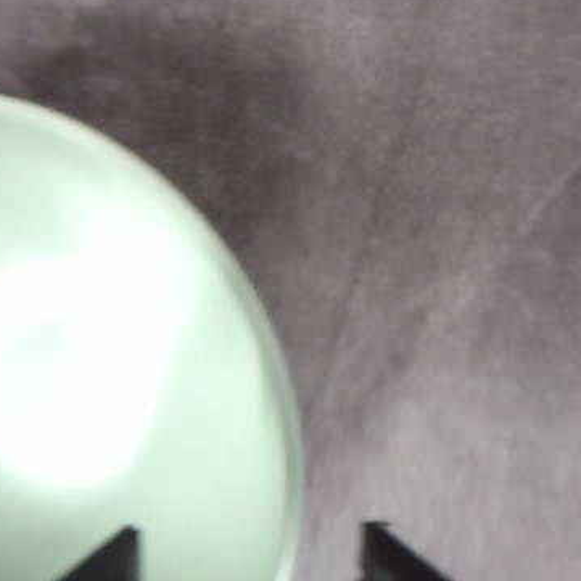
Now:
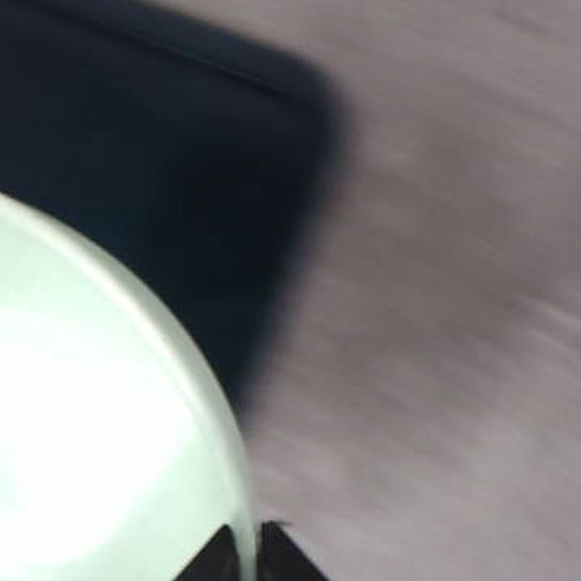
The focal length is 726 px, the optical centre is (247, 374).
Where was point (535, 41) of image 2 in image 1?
out of view
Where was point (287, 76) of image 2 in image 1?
out of view
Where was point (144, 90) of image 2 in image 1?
out of view
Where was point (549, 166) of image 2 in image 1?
out of view
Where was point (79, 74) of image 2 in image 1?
out of view
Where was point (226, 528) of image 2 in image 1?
on the gripper
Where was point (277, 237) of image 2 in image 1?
out of view
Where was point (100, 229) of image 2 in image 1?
out of view
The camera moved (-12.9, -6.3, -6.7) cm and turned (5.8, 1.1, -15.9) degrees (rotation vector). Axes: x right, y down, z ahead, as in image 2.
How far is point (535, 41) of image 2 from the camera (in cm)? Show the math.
Same point in image 1: out of view, so can't triangulate
Estimated depth ≈ 24.7 cm
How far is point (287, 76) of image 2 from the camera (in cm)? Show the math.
Same point in image 1: out of view, so can't triangulate
Estimated depth ≈ 25.4 cm
